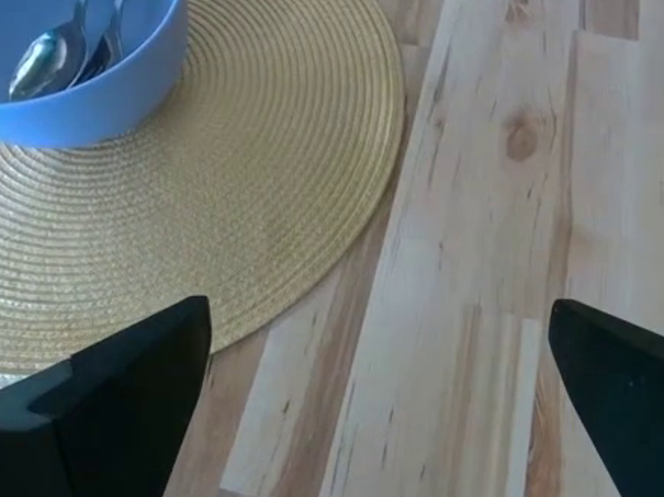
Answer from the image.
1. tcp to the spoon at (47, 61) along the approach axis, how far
195 millimetres in the pointing direction.
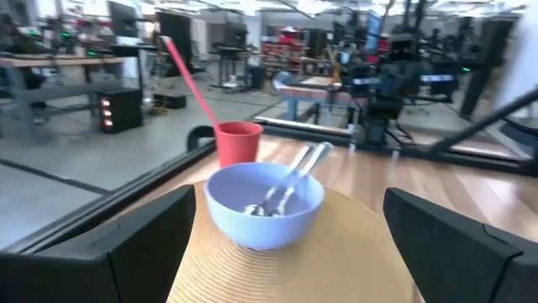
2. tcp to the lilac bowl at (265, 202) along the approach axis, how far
256 millimetres in the pointing direction.
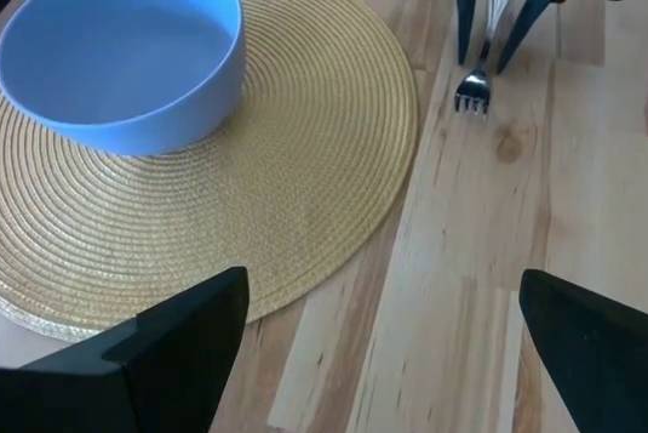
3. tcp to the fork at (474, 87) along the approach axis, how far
237 millimetres in the pointing direction.
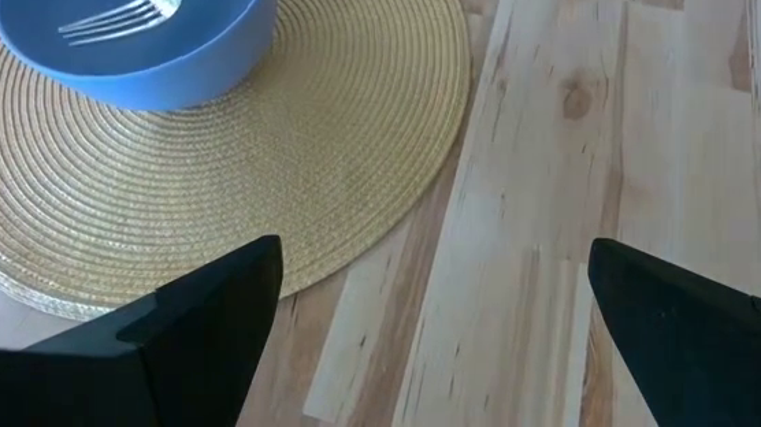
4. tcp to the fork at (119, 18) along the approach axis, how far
214 millimetres in the pointing direction.
